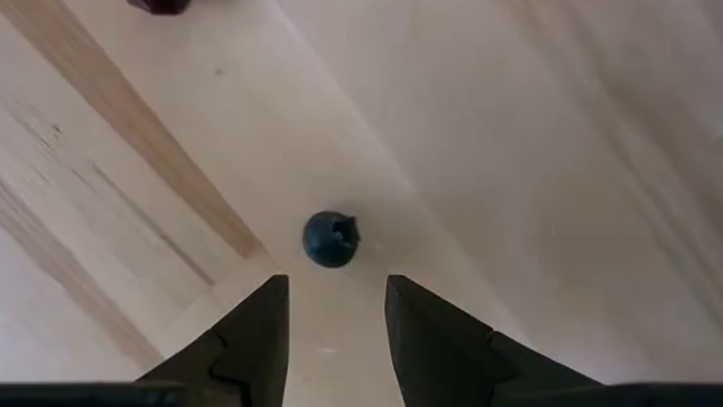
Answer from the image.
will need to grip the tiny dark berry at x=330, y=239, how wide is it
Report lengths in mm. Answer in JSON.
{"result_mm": 16}

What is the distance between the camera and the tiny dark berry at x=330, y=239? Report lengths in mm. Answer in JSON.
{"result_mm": 115}

